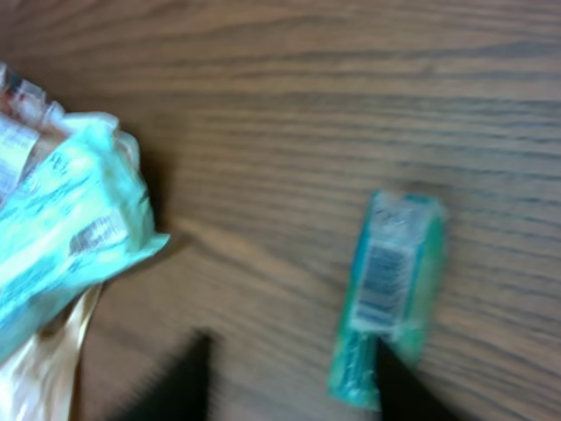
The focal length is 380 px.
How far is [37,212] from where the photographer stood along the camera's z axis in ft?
0.63

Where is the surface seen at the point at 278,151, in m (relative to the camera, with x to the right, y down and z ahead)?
(-0.001, -0.030, 0.193)

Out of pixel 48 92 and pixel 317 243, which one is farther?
pixel 48 92

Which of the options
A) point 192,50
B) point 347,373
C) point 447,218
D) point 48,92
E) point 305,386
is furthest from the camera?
point 48,92

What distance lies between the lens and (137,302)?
0.22 meters

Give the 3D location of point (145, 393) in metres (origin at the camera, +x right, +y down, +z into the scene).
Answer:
(-0.075, 0.103, 0.217)

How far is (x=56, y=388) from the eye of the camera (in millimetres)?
220

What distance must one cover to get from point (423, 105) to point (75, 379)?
0.25 meters

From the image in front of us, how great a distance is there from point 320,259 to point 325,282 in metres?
0.01

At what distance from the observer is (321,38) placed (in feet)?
0.61

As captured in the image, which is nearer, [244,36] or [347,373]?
[347,373]

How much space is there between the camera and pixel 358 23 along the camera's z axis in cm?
18.1

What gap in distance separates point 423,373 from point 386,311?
0.07 metres

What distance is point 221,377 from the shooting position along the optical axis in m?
0.07

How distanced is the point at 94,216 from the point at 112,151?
0.04 meters

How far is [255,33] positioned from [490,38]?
0.12 metres

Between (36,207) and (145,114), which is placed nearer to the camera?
(36,207)

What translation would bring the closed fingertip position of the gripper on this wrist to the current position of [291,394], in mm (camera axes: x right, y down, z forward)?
(0, 56, 92)

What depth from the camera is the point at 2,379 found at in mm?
209

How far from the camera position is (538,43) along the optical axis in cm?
15.3

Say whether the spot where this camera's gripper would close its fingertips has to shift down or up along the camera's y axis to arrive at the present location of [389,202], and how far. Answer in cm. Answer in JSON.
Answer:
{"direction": "up", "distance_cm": 3.7}

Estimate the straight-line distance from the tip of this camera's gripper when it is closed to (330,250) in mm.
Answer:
90

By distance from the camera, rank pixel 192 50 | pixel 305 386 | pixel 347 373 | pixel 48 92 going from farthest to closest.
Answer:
pixel 48 92
pixel 192 50
pixel 305 386
pixel 347 373

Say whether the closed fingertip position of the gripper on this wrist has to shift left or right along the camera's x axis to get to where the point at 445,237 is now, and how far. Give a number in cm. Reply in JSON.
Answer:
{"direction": "right", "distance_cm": 6.8}

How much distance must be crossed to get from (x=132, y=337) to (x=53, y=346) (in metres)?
0.04

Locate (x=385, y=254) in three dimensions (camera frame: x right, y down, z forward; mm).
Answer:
(34, 14, 122)

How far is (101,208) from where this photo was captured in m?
0.19
